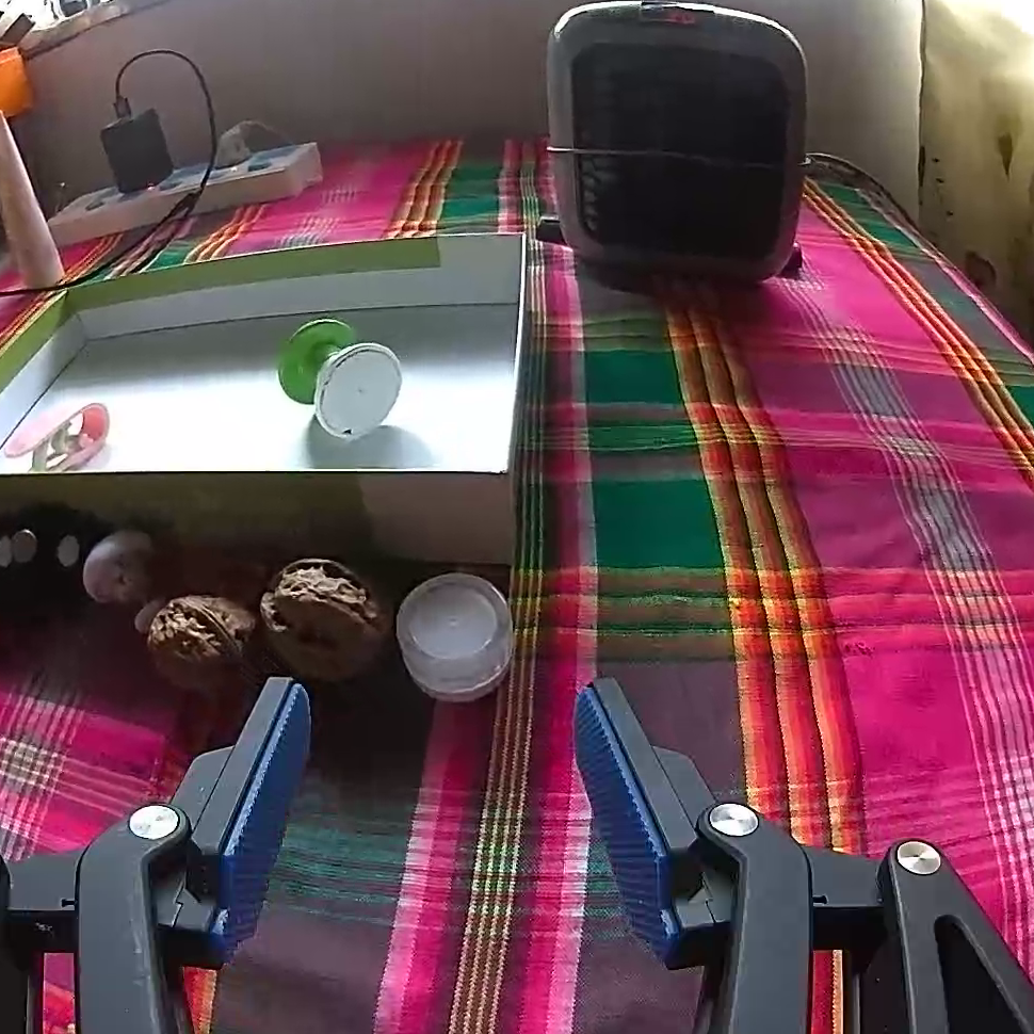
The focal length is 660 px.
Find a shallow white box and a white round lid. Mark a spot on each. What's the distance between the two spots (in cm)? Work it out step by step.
Shallow white box: pixel (440, 507), depth ≈ 16.7 cm
White round lid: pixel (454, 634), depth ≈ 15.0 cm
Difference across the image ≈ 3.0 cm
Depth difference = 16.7 − 15.0 = 1.7 cm
Total distance = √(difference across the image² + depth difference²) = √(3.0² + 1.7²) = 3.4 cm
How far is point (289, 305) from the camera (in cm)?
29.0
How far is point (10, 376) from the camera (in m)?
0.262
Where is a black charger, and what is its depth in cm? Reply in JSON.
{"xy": [135, 150], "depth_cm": 44.1}
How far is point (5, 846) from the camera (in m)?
0.136
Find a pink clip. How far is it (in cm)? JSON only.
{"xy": [62, 438], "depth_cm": 22.7}
